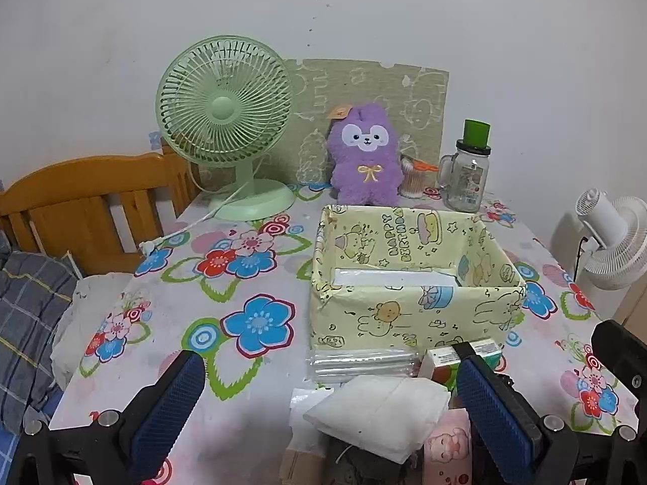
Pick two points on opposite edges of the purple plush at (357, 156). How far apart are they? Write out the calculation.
Actual size ≈ 13.0 cm
Edge pixels: (332, 160), (398, 152)
Apparent size = √((398 - 332)² + (160 - 152)²) = 66 px
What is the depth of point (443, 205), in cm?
61.7
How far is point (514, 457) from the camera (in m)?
0.06
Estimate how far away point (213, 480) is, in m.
0.19
